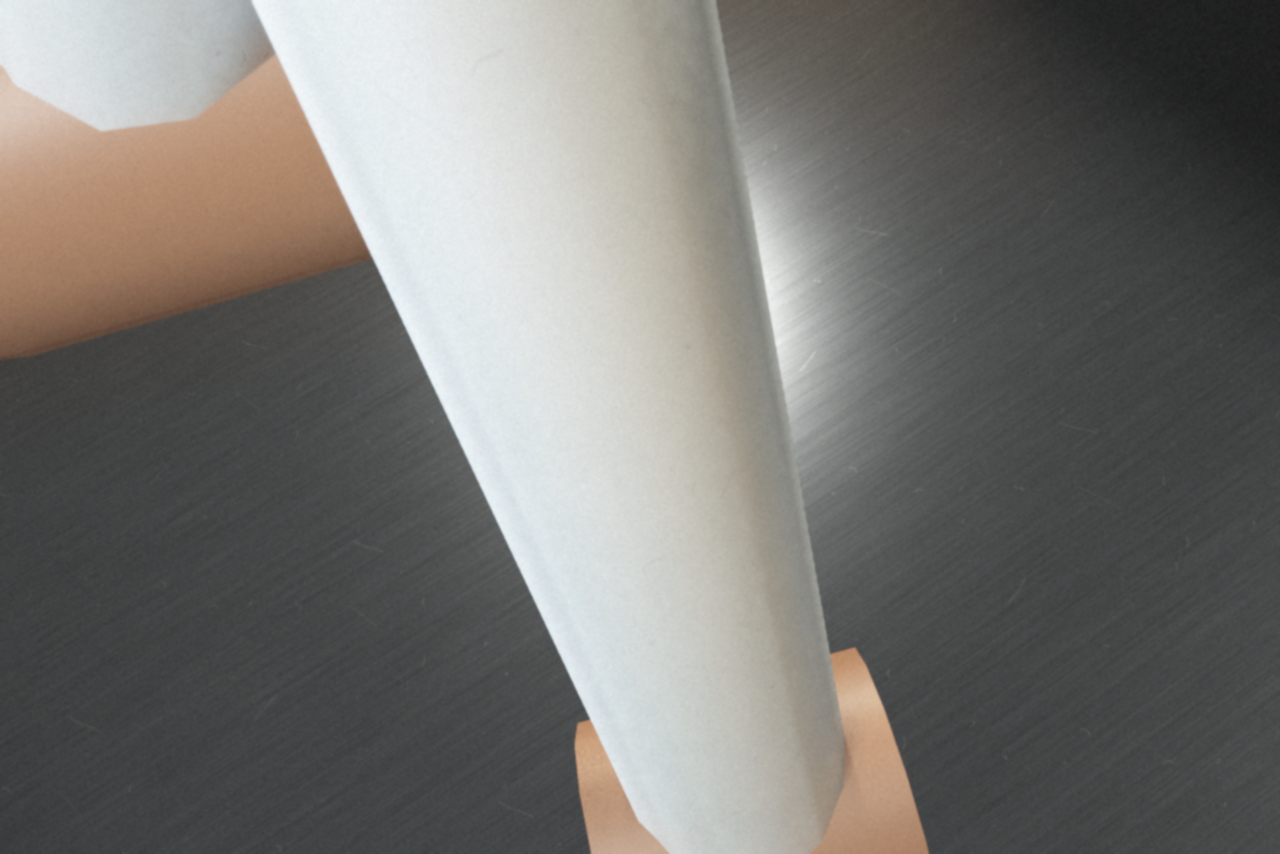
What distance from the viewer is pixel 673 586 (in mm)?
283

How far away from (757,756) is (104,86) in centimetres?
23.8

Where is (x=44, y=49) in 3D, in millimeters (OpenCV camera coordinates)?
(-109, -69, 224)

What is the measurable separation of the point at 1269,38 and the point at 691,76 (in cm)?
80.8

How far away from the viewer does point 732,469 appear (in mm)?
266

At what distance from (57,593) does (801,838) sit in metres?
0.579

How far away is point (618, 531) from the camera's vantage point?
0.875 ft

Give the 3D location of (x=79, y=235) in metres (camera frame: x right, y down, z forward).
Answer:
(-0.115, -0.039, 0.251)

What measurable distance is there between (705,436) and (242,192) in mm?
108

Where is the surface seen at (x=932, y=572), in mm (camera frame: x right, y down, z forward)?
(166, 83, 693)

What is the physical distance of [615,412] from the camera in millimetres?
240

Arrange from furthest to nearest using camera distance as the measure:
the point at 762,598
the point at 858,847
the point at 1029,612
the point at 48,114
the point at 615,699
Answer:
the point at 1029,612
the point at 858,847
the point at 615,699
the point at 762,598
the point at 48,114

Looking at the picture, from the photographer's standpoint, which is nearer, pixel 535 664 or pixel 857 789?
pixel 857 789

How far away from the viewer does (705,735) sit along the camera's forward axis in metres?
0.333

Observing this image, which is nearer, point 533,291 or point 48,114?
point 533,291

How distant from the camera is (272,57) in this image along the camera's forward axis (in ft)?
0.776

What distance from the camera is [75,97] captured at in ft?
0.764

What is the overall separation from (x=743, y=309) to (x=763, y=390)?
0.083 feet

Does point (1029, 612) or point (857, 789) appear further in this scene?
point (1029, 612)

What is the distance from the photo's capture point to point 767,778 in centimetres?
35.8

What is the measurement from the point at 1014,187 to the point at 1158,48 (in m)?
0.164

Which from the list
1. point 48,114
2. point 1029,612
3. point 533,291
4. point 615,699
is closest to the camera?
point 533,291

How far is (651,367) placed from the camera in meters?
0.235
